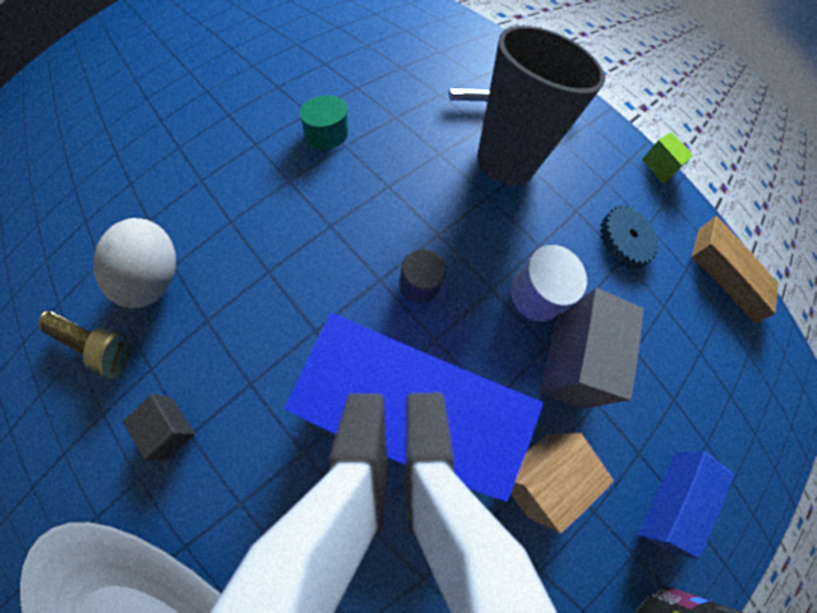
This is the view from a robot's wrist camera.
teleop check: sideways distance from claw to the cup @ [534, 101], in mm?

For the cup @ [534, 101]: 70 millimetres right.

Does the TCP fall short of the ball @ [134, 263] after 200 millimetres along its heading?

no

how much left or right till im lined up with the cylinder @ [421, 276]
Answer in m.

It comes to 0.010 metres right.

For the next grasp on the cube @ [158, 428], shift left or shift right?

Left, as far as I can tell.

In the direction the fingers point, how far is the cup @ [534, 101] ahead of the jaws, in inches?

4.5 inches along the approach axis.

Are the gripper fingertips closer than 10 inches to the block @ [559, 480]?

yes

